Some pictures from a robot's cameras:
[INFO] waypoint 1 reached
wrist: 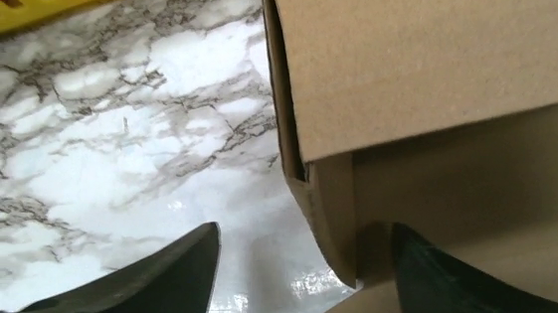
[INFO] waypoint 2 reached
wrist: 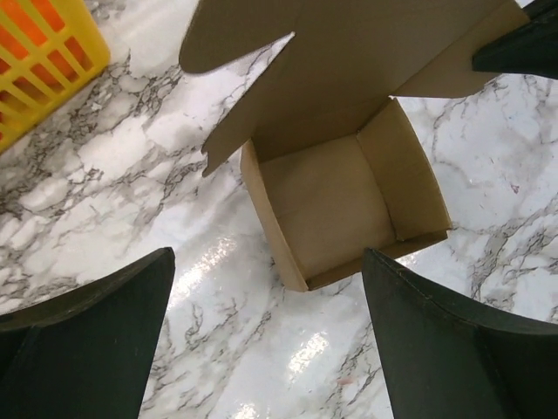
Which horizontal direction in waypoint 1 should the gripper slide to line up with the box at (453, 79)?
Right

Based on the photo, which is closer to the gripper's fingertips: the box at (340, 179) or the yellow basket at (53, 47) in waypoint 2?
The box

